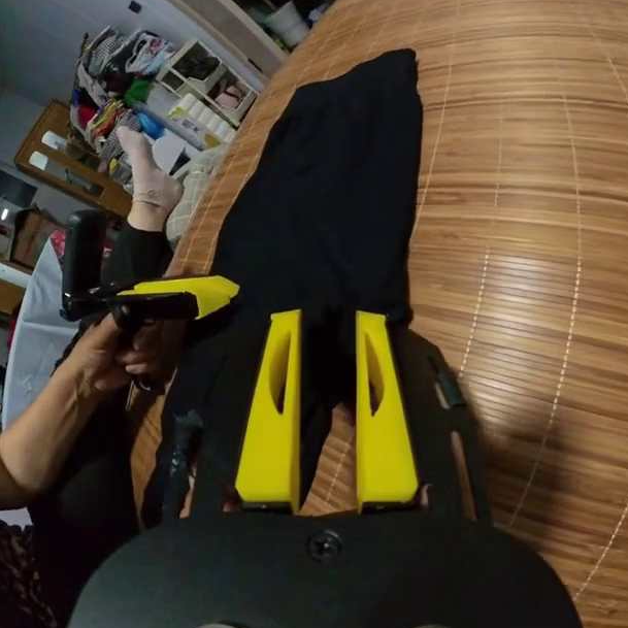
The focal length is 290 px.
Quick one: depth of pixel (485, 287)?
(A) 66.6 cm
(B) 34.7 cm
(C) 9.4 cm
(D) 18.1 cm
(D) 18.1 cm
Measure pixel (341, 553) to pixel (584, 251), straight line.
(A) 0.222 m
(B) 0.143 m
(A) 0.222 m
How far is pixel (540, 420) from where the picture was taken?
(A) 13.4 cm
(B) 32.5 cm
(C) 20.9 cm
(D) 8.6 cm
(A) 13.4 cm
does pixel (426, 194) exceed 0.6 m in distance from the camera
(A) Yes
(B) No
(B) No
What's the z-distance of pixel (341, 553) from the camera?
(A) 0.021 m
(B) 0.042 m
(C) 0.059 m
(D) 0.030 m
(B) 0.042 m
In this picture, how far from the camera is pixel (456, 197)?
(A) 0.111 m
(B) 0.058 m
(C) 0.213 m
(C) 0.213 m
